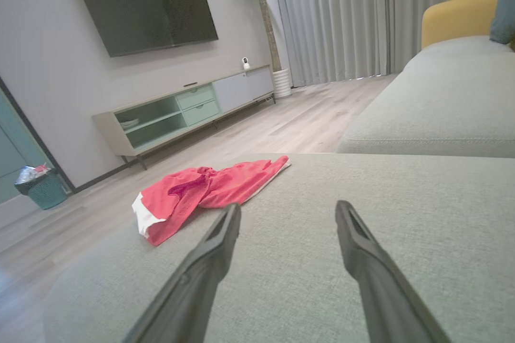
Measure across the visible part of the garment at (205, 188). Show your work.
Actual size ≈ 24.7 cm
Endpoints: (138, 222), (263, 160)
Size in pixels = √((263 - 138)² + (222 - 160)²) = 140 px
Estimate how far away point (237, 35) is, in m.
2.974
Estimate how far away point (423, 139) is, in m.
0.518
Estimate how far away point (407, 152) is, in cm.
53.4
